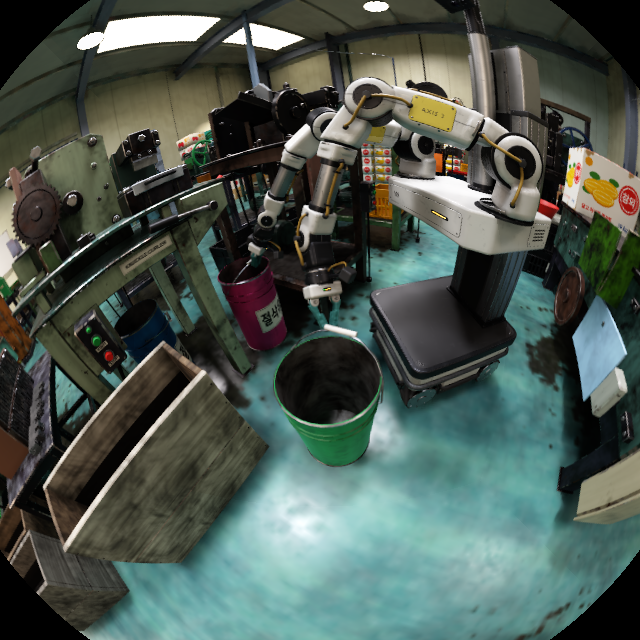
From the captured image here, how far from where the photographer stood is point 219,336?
2.593 ft

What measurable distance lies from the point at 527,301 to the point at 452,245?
77.6 cm

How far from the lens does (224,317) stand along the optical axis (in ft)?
2.557

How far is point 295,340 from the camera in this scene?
1071mm

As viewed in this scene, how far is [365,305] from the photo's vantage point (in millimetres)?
1195

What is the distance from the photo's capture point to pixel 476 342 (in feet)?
2.033

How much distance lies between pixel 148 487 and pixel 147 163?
0.818 m

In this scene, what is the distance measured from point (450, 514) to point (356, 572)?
315mm

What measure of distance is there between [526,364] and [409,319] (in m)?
0.666

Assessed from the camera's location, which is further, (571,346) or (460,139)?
(571,346)

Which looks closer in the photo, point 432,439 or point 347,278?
point 347,278

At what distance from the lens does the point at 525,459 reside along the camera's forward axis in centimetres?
49.5

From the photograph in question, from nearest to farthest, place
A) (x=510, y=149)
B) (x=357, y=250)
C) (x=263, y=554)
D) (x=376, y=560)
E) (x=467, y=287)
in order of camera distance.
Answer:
1. (x=510, y=149)
2. (x=376, y=560)
3. (x=263, y=554)
4. (x=467, y=287)
5. (x=357, y=250)

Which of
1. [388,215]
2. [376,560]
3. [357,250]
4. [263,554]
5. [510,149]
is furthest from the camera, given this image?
[388,215]

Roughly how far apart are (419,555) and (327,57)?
9.111 m

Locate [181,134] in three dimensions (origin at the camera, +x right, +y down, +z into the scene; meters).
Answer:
(-4.068, -5.448, 4.614)

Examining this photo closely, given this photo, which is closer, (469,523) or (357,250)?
(469,523)

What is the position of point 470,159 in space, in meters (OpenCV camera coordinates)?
(0.446, -0.476, 0.490)

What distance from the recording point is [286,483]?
0.610m

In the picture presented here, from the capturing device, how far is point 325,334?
1077mm

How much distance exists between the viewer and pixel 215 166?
834 millimetres

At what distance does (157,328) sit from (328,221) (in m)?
0.639

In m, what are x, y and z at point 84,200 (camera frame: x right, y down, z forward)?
(-0.724, -0.367, 0.401)
